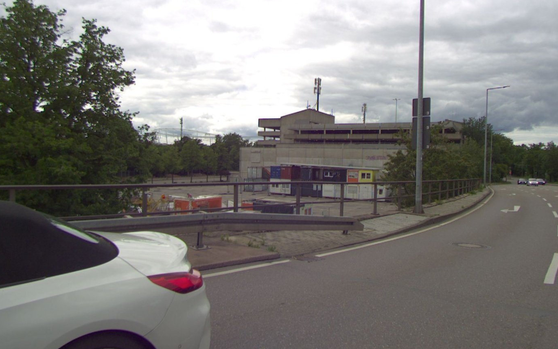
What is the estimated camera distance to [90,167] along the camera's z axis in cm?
1783

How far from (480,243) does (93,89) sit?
1670 cm

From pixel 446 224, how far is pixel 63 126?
14.2 metres

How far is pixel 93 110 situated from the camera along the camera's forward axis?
17.9 metres

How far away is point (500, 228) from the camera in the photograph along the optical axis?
11869 millimetres

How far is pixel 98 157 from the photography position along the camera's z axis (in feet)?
52.3

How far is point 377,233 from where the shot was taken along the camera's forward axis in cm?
979

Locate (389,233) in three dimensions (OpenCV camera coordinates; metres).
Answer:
(2.70, 1.38, 10.16)

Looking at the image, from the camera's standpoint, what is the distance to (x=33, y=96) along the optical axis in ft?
54.1

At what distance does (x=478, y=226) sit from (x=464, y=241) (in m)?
3.48

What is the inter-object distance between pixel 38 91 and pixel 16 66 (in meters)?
1.20

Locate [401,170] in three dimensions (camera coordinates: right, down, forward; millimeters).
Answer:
(9495, -348, 32194)

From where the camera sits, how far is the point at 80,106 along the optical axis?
19.0 metres

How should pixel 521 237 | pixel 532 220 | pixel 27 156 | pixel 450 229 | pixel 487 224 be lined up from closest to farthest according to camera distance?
1. pixel 521 237
2. pixel 450 229
3. pixel 487 224
4. pixel 532 220
5. pixel 27 156

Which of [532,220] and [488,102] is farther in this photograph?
[488,102]

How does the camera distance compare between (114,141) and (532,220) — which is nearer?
(532,220)

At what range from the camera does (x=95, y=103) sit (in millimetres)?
19151

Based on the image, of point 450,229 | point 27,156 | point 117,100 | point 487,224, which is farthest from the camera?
point 117,100

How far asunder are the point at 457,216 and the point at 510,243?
6.22 m

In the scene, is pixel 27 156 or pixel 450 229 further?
pixel 27 156

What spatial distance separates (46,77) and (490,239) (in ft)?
57.6

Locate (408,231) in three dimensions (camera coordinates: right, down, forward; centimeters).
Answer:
(338, 143, 1087)

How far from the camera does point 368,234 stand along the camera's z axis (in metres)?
9.64
